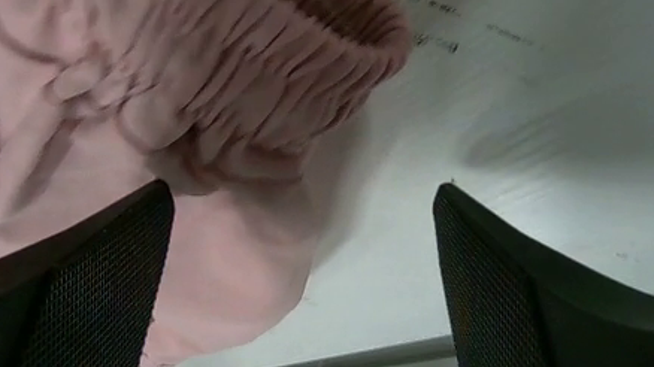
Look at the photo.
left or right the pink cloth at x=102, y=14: left
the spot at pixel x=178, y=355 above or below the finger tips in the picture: below
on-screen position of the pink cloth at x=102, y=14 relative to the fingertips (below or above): above
